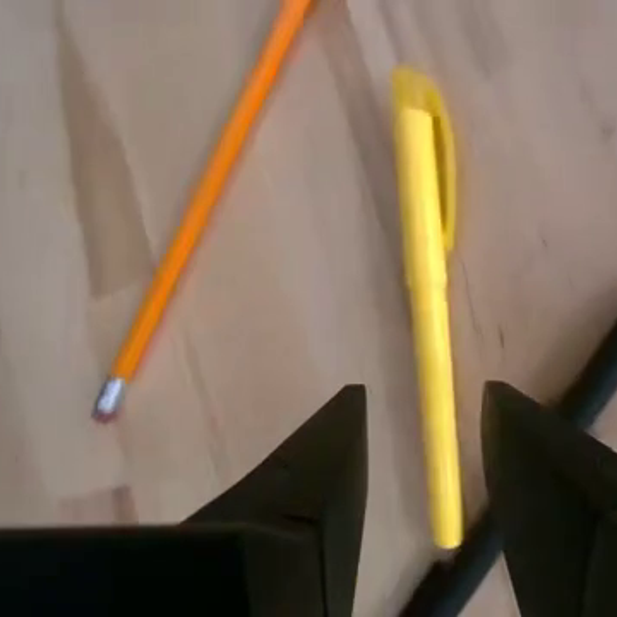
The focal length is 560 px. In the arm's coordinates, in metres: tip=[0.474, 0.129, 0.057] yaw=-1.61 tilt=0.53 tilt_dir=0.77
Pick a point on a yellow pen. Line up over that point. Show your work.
Yellow pen: at (427, 376)
Where the gripper would land: (479, 374)
Offset right in the image: about -0.013 m
Offset up in the image: about -0.001 m
Image right, in the arm's axes = (cos(yaw), sin(yaw)) = (cos(-1.61), sin(-1.61)) = (-0.039, -0.999)
Image up, in the arm's axes = (-sin(yaw), cos(yaw)) = (0.999, -0.039)
Move = offset right * image right + offset up * image up = -0.013 * (-0.039, -0.999) + (-0.001) * (0.999, -0.039) = (0.000, 0.013) m
Target = tip + move = (0.474, 0.129) + (0.000, 0.013) = (0.474, 0.142) m
Length of the move = sqrt(0.000^2 + 0.013^2) = 0.013 m
Lined up to begin with (within 0.02 m)? 0.013 < 0.02, so yes
